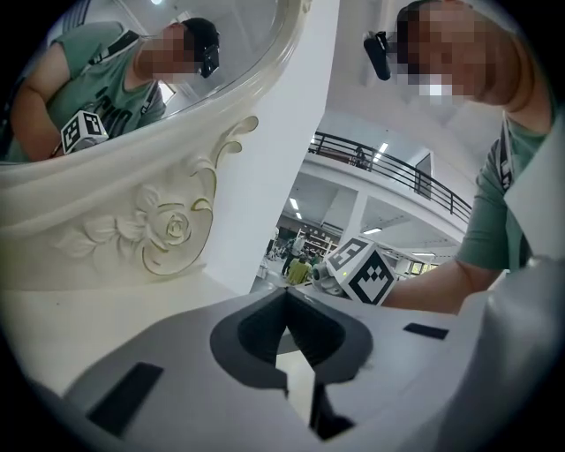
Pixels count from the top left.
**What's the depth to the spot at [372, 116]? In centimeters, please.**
I'd say 288.0 cm.

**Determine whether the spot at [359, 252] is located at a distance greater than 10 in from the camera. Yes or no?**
No.

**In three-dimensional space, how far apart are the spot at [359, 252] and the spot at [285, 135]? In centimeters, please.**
Roughly 42.7 cm.

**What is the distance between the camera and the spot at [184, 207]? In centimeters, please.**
15.9 cm, roughly.

